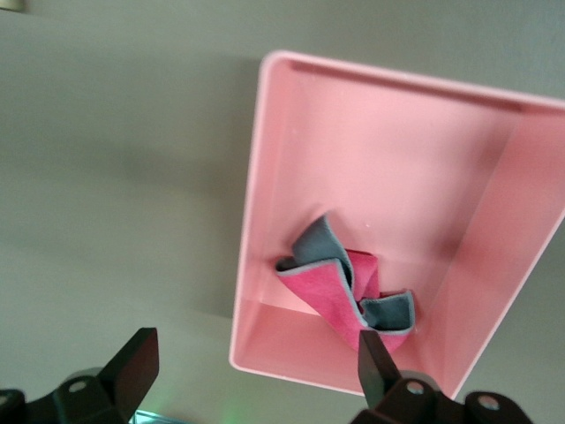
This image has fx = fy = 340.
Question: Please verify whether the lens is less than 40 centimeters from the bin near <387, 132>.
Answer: yep

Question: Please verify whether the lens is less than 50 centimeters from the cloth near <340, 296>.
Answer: yep

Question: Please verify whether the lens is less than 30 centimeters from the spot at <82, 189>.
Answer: nope

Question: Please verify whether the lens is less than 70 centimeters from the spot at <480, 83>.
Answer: yep

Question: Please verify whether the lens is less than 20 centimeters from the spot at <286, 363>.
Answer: nope

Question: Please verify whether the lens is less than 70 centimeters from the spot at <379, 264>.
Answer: yep

